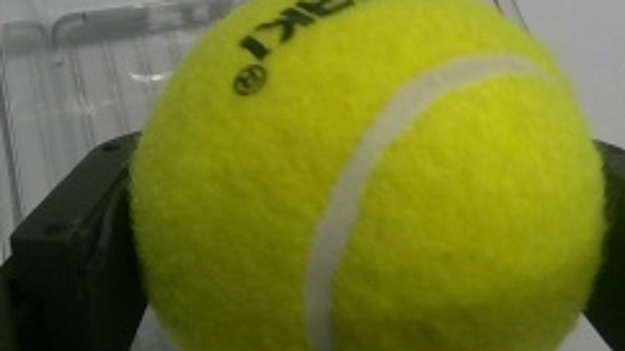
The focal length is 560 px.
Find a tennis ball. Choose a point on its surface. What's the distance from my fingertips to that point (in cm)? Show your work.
Where the fingertips would meet: at (344, 170), depth ≈ 11.2 cm
Tennis ball: at (368, 171), depth ≈ 5.9 cm
Ahead = object depth − fingertip depth = 5.9 − 11.2 = -5.3 cm
Right of the fingertips ≈ -0.2 cm
Down from the fingertips ≈ -0.1 cm
Distance = √(ahead² + right² + down²) = √((-5.3)² + (-0.2)² + (-0.1)²) = 5.3 cm
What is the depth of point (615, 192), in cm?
8.6
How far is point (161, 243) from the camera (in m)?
0.070
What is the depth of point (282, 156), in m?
0.061
